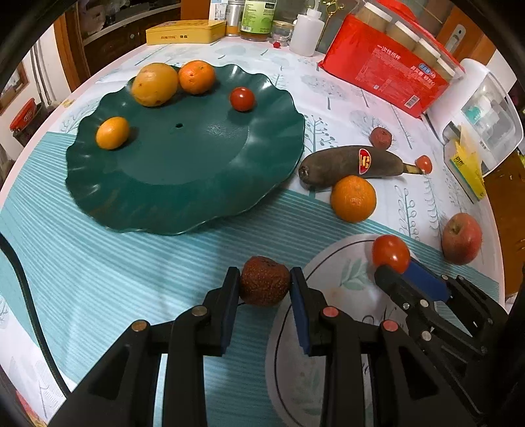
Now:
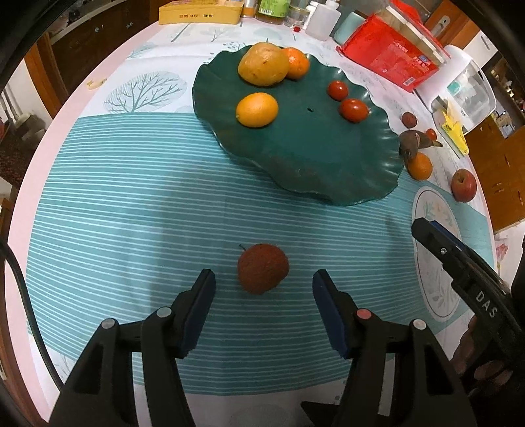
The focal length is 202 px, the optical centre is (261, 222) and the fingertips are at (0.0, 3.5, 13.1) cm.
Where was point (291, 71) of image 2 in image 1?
[184, 86]
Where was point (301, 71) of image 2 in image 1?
[194, 84]
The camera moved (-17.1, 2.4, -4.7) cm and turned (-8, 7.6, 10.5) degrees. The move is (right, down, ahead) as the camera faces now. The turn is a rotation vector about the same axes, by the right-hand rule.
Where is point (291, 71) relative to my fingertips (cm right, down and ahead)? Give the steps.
Same point in image 1: (184, 86)
Lens distortion: too large to triangulate
Estimated depth ≈ 18.9 cm
Right of the camera ≈ 3.6 cm
Down from the camera ≈ -18.0 cm
Offset = (right, down, depth) − fingertips = (3.6, -18.0, 18.9) − (0.0, 3.5, 13.1) = (3.6, -21.5, 5.8) cm
Would the fingertips close on that exact spot? no
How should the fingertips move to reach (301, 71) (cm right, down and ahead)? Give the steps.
Same point in image 1: (194, 84)
Lens distortion: too large to triangulate
Estimated depth ≈ 19.0 cm
Right of the camera ≈ 4.8 cm
Down from the camera ≈ -18.2 cm
Offset = (right, down, depth) − fingertips = (4.8, -18.2, 19.0) − (0.0, 3.5, 13.1) = (4.8, -21.7, 5.9) cm
Would the fingertips close on that exact spot? no
